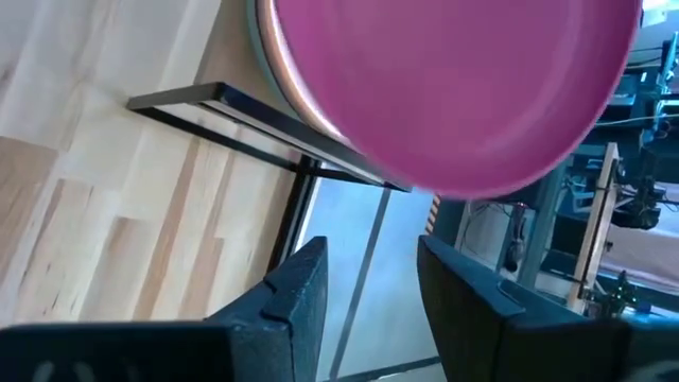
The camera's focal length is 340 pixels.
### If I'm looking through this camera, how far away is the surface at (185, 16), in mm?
324mm.

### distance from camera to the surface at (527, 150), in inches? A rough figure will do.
7in.

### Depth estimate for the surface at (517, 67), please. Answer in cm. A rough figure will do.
19cm.

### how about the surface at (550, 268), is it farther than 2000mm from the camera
Yep.

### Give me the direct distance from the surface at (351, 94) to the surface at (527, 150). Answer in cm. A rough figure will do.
10cm.

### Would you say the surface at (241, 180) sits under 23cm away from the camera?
Nope.

